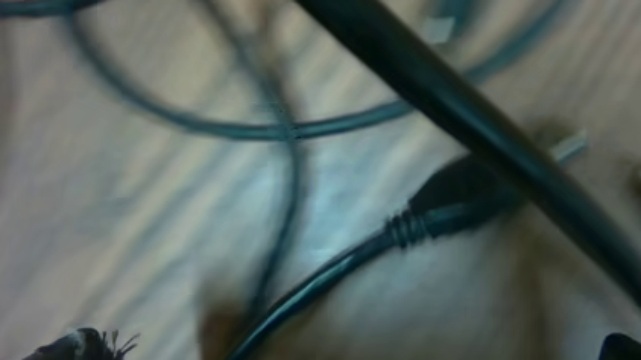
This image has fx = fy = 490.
**Question:** distance camera the point at (x=400, y=303)
**Answer:** 4.8 in.

**Question:** How far into the scene is the point at (x=389, y=292), counting from the camera?
**Answer:** 4.8 in.

**Question:** What's farther from the viewpoint: the point at (x=567, y=230) or the point at (x=3, y=231)?
**Answer:** The point at (x=3, y=231).

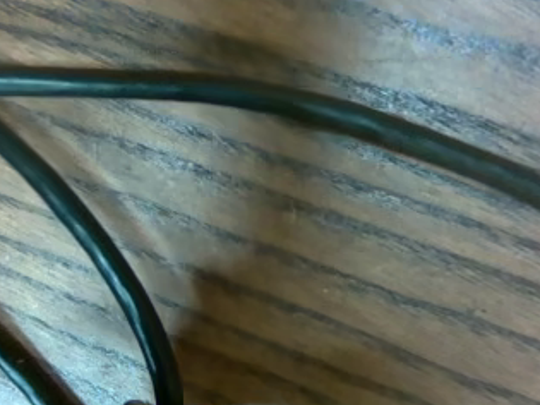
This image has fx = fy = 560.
**Question:** distance camera the point at (x=175, y=368)
**Answer:** 3.9 in.

**Question:** How far into the scene is the point at (x=7, y=11), counting from the camera?
**Answer:** 3.6 in.

